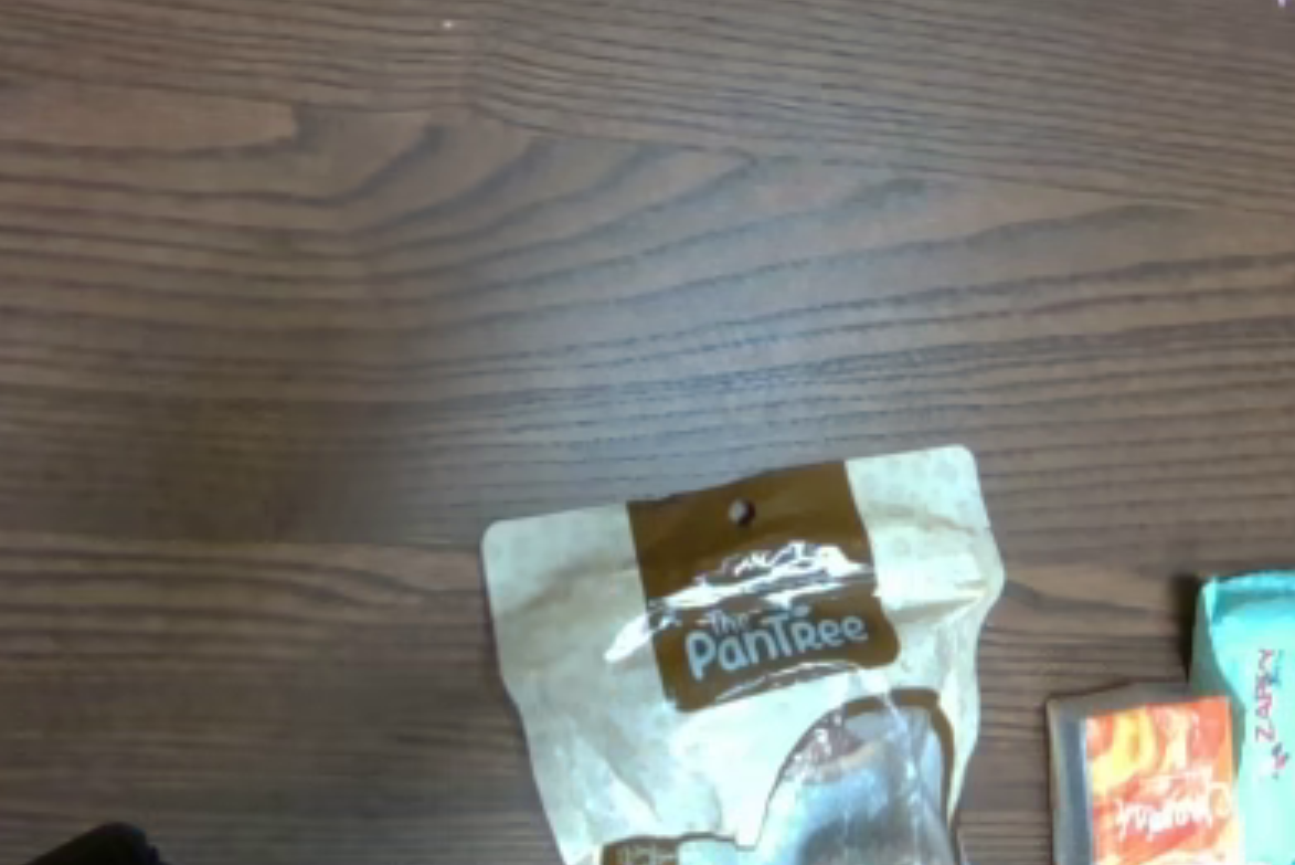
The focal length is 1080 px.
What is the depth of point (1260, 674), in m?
0.342
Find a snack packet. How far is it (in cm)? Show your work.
Position in the image: (733, 621)
Opposite edges: (550, 827), (961, 776)
Apparent size = √((961 − 550)² + (827 − 776)²) = 414 px
Physical size ≈ 12.7 cm
Depth = focal length × physical size / apparent size = 1080 × 12.7 / 414 = 33.1 cm
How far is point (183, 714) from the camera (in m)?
0.301
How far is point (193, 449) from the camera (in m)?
0.298
